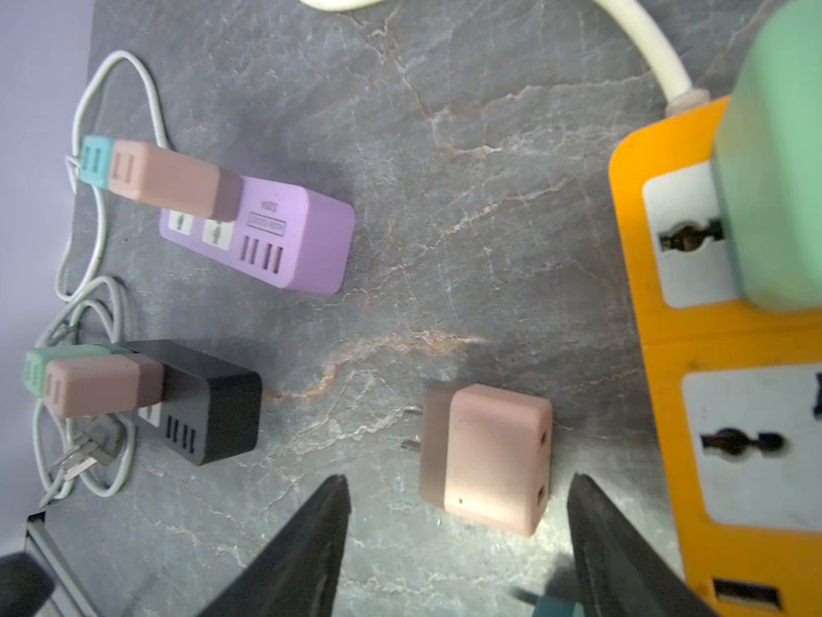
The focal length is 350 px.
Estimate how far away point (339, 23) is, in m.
0.210
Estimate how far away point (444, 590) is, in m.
0.154
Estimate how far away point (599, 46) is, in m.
0.134
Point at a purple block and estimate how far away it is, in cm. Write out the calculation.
Pixel: (285, 240)
Endpoints: (242, 271), (275, 182)
Span in pixels = √((275 − 242)² + (271 − 182)²) = 95 px
Real span ≈ 4.9 cm
Distance = focal length × real span ÷ span in pixels = 350 × 4.9 ÷ 95 = 18.1 cm
